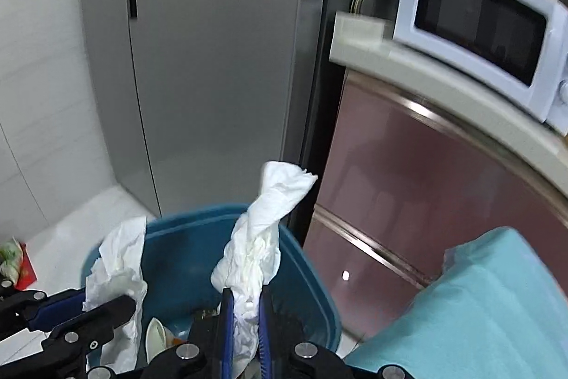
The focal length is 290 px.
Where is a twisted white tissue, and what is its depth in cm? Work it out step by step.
Location: (249, 262)
Opposite edges: (222, 258), (274, 276)
Apparent size = sqrt((274 - 222)^2 + (276 - 258)^2) = 55 px
True size ≈ 2.6 cm
Depth = focal length * true size / apparent size = 290 * 2.6 / 55 = 13.7 cm
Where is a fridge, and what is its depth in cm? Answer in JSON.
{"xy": [208, 9], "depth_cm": 43.2}
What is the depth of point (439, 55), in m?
0.41
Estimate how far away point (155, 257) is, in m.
0.32
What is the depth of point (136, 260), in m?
0.16
